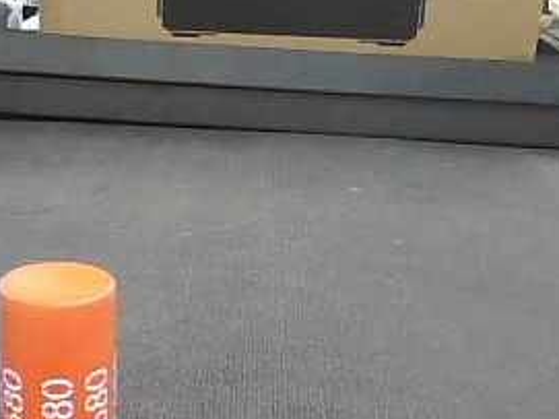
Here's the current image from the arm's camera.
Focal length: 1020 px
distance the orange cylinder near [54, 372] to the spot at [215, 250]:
28.5 centimetres
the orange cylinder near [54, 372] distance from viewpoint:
36.5 centimetres
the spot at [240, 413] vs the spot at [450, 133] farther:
the spot at [450, 133]
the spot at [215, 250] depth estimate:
64.5 centimetres
